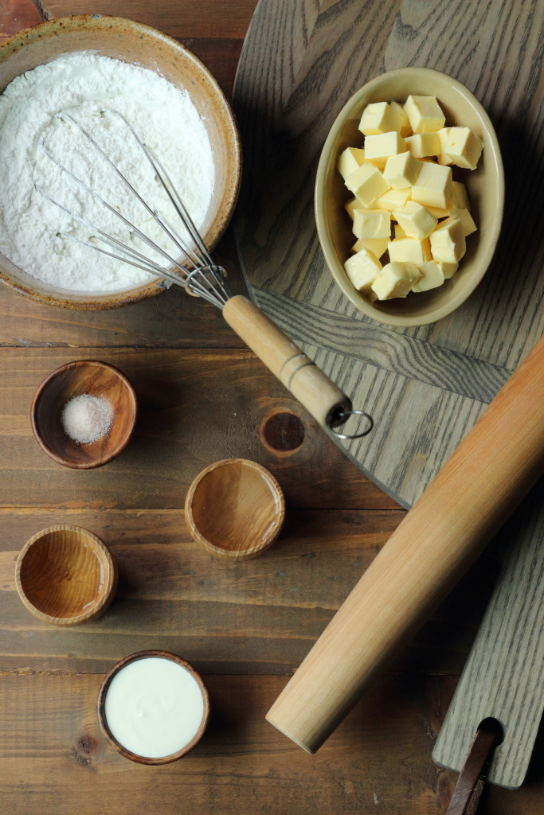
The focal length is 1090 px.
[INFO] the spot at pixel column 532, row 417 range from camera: 58.5 cm
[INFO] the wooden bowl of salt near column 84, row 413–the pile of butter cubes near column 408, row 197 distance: 24.1 cm
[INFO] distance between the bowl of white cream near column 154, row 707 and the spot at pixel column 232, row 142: 33.8 cm
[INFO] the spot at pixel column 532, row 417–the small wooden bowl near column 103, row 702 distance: 30.4 cm
